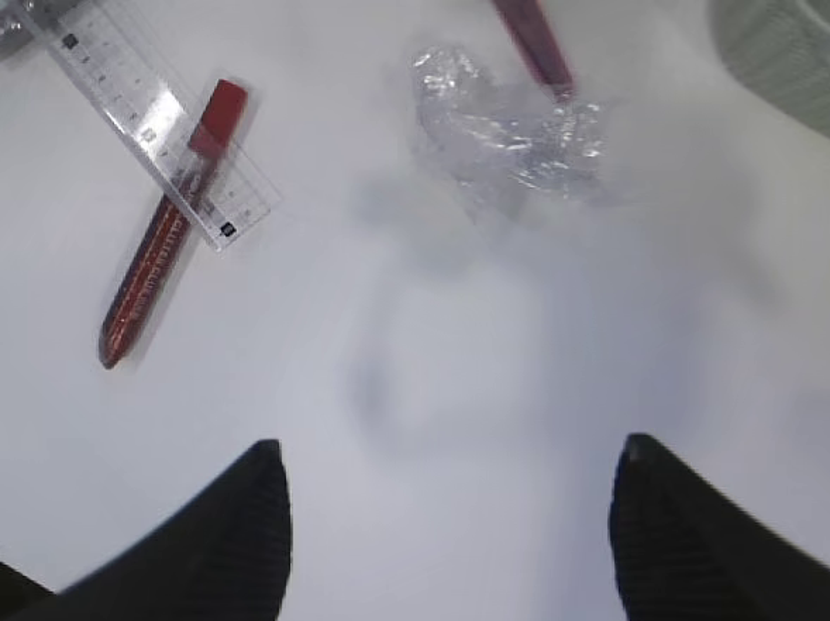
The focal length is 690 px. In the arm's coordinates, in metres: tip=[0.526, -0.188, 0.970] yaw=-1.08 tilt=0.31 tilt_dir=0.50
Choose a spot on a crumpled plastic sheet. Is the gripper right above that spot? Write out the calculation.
Crumpled plastic sheet: pixel (506, 130)
Going straight down, the gripper lands at: (440, 319)
Offset right in the picture: about 0.029 m
Offset up in the picture: about 0.082 m
Picture right, in the arm's axes = (cos(yaw), sin(yaw)) = (cos(-1.08), sin(-1.08)) = (0.471, -0.882)
Picture up, in the arm's axes = (-sin(yaw), cos(yaw)) = (0.882, 0.471)
Move = offset right * picture right + offset up * picture up = 0.029 * (0.471, -0.882) + 0.082 * (0.882, 0.471) = (0.086, 0.013) m
New position = tip + move = (0.526, -0.188) + (0.086, 0.013) = (0.612, -0.175) m
Length of the move = sqrt(0.086^2 + 0.013^2) = 0.087 m
Lined up (within 0.02 m)? 0.087 >= 0.02, so no
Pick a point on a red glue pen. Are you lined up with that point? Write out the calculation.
Red glue pen: pixel (166, 238)
Going straight down, the gripper lands at: (440, 319)
Offset right in the picture: about -0.115 m
Offset up in the picture: about 0.035 m
Picture right, in the arm's axes = (cos(yaw), sin(yaw)) = (cos(-1.08), sin(-1.08)) = (0.471, -0.882)
Picture up, in the arm's axes = (-sin(yaw), cos(yaw)) = (0.882, 0.471)
Move = offset right * picture right + offset up * picture up = -0.115 * (0.471, -0.882) + 0.035 * (0.882, 0.471) = (-0.023, 0.118) m
New position = tip + move = (0.526, -0.188) + (-0.023, 0.118) = (0.503, -0.070) m
Length of the move = sqrt((-0.023)^2 + 0.118^2) = 0.120 m
Lined up (within 0.02 m)? 0.120 >= 0.02, so no
